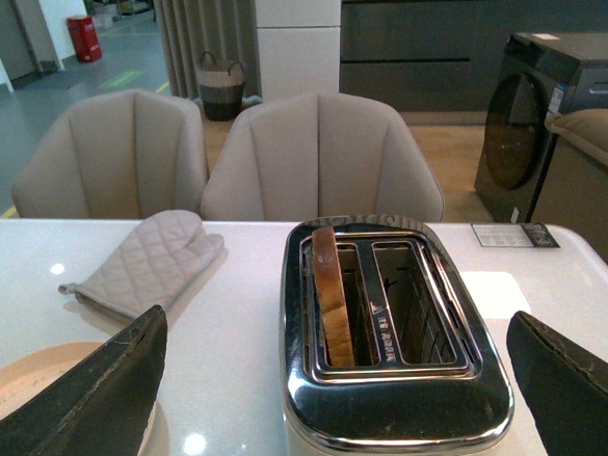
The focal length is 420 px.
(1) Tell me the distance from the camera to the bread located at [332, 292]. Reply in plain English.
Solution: The estimated depth of the bread located at [332, 292] from the camera is 29.5 cm.
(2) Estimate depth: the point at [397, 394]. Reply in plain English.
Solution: The camera is separated from the point at [397, 394] by 25.9 cm.
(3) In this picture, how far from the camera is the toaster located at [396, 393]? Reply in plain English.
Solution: The toaster located at [396, 393] appears at a camera distance of 26.0 cm.
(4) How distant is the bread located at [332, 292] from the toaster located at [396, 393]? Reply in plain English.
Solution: The vector from the toaster located at [396, 393] to the bread located at [332, 292] has a length of 7.8 cm.
